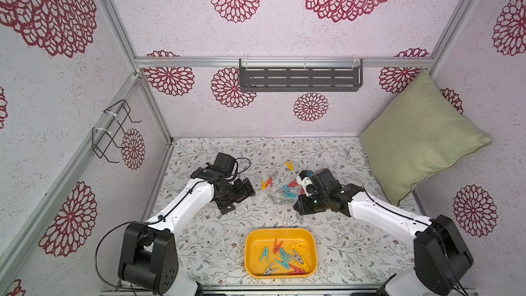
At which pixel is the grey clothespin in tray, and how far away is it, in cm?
(267, 271), 81.5 cm
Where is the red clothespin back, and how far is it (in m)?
(278, 246), 0.873 m
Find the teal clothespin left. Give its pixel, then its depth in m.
(265, 252), 0.853 m
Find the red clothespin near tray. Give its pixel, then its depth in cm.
(296, 271), 81.8 cm
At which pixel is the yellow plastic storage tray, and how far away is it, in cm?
(269, 253), 86.5 cm
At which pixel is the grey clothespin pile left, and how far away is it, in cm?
(275, 198), 100.2 cm
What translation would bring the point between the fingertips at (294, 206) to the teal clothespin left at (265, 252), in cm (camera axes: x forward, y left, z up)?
-1.5, 10.6, -16.1
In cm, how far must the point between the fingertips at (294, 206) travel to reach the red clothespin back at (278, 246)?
15.8
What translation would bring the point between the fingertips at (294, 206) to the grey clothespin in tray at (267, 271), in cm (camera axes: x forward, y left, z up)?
-5.3, 9.7, -21.2
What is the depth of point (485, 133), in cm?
73.9
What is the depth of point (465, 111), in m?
0.835
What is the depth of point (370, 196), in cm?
59.3
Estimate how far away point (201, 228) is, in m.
0.928
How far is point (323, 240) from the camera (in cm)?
90.0
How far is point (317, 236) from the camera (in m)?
0.911
